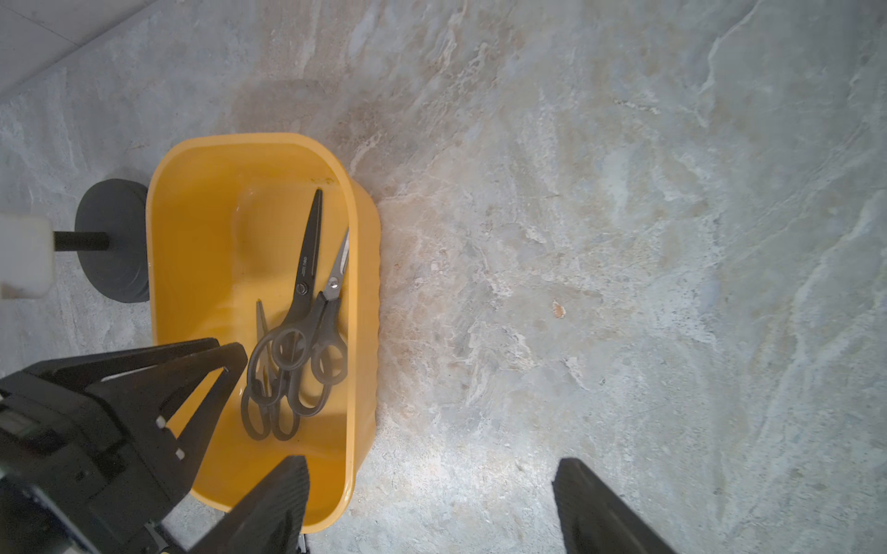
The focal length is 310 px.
Operator: Please say whether the shallow mustard-yellow plastic storage box near 232,189 lies to the right of the robot's hand.
Options: Yes | No
Robot: No
Operator: Is the black round stand near 109,241 left or right of the gripper, and by how much?
Options: left 31.3 centimetres | right 31.3 centimetres
Robot: left 31.3 centimetres
Operator: Report the distance the shallow mustard-yellow plastic storage box near 232,189 lies ahead of the fingertips along the gripper's heading.
Options: 87.7 centimetres | 42.8 centimetres | 20.9 centimetres
Robot: 20.9 centimetres
Operator: Along the gripper's forward direction, how far do the fingertips have left to the black round stand near 109,241?
Options: 32.5 centimetres | 46.9 centimetres | 22.5 centimetres
Robot: 22.5 centimetres
